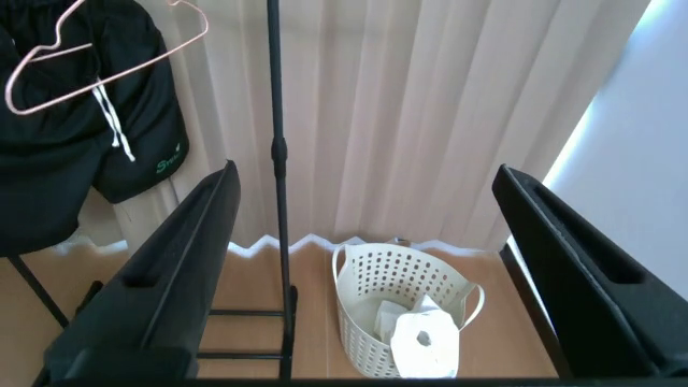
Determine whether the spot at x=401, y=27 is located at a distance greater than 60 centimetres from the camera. yes
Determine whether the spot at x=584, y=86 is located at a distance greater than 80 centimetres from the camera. yes
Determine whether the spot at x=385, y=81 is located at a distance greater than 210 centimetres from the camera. no
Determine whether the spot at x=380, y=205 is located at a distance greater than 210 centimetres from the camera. no
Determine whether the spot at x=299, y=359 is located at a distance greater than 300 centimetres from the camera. no
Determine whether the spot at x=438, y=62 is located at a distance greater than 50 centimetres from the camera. yes
